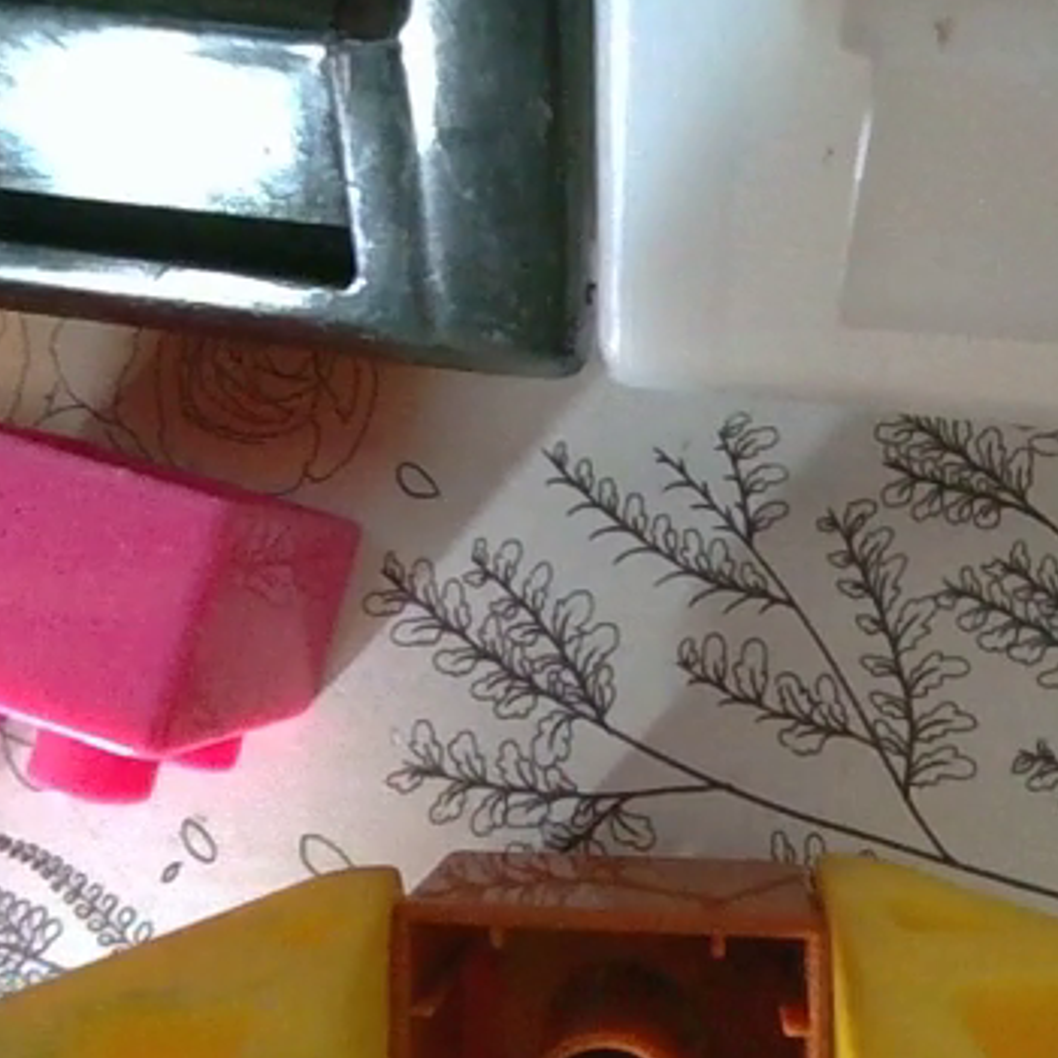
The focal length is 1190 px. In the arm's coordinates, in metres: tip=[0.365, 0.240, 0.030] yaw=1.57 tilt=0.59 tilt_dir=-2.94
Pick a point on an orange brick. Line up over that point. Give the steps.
Orange brick: pixel (615, 962)
Going straight down, the gripper lands at: (604, 926)
Offset right in the picture ≈ 0.001 m
Offset up in the picture ≈ -0.003 m
Picture right, in the arm's axes = (cos(yaw), sin(yaw)) = (cos(1.57), sin(1.57)) = (0.001, 1.000)
Picture up, in the arm's axes = (-sin(yaw), cos(yaw)) = (-1.000, 0.001)
Move = offset right × picture right + offset up × picture up = 0.001 × (0.001, 1.000) + (-0.003) × (-1.000, 0.001) = (0.003, 0.001) m
Target = tip + move = (0.365, 0.240) + (0.003, 0.001) = (0.368, 0.241) m
Distance to move = √(0.003² + 0.001²) = 0.003 m
Lined up already (within 0.02 m)? 0.003 < 0.02, so yes
